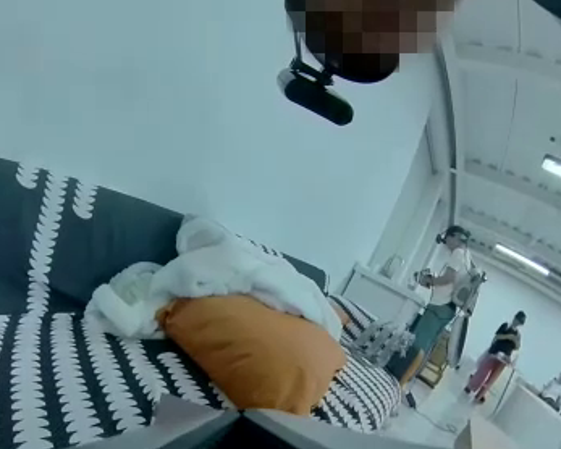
Between pixel (435, 204) and pixel (372, 134), the lens is nearest to pixel (372, 134).
A string stretched from the orange pillow at (249, 352) to pixel (435, 204) would measure 383 cm.
Along the camera's viewing axis, the orange pillow at (249, 352) is 38 cm out.
Pixel (304, 285) appears at a camera distance of 76 cm.
